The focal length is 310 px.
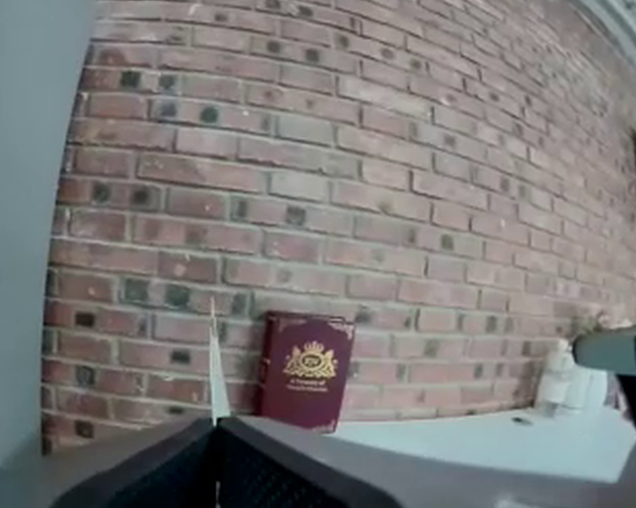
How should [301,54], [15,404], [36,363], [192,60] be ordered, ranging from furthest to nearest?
[301,54]
[192,60]
[36,363]
[15,404]

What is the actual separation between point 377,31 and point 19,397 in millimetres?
1022

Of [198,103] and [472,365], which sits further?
[472,365]

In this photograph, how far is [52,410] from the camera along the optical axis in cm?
40.4

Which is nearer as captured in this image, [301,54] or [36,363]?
[36,363]

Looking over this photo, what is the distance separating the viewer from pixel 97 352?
445 millimetres

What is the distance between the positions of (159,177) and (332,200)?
331 millimetres

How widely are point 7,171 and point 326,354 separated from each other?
56.5 cm

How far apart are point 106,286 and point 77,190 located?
190 mm

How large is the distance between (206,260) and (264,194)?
0.163 metres

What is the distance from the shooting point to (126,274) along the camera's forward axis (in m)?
0.468

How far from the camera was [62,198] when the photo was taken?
0.421 m

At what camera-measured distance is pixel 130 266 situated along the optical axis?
0.472 m

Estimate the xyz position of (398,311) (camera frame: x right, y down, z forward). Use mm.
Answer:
(170, 118, 674)

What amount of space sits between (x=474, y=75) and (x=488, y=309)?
0.594 m

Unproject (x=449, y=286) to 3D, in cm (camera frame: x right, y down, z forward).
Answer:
(29.9, 7.2, 72.7)

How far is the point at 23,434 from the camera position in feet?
0.960

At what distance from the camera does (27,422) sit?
0.308m

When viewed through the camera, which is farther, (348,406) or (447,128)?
(447,128)

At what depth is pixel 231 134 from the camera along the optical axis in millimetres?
543

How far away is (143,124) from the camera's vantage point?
0.480 metres

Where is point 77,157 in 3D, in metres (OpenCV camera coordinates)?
(-0.421, -0.186, 0.431)

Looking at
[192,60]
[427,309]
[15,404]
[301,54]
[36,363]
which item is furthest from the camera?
[427,309]
